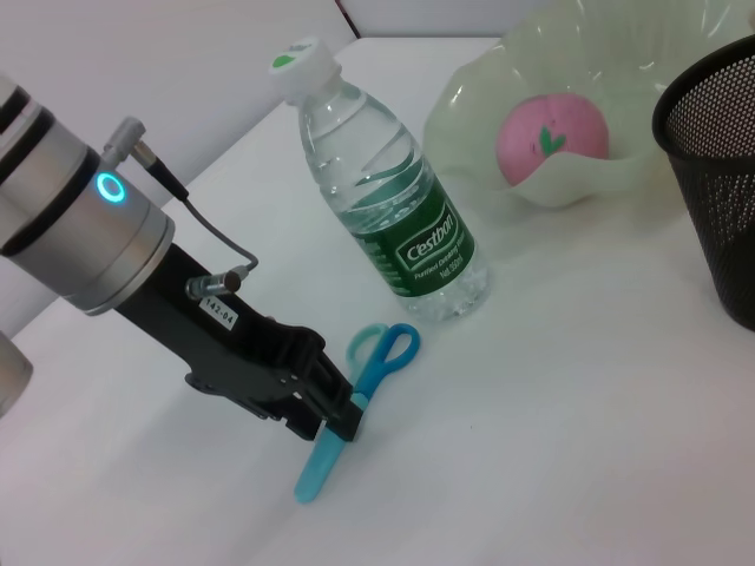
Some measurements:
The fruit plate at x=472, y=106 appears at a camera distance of 0.53 metres.
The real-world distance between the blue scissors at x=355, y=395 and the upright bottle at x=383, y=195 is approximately 0.12 metres.
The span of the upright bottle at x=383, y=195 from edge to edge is 0.05 metres.
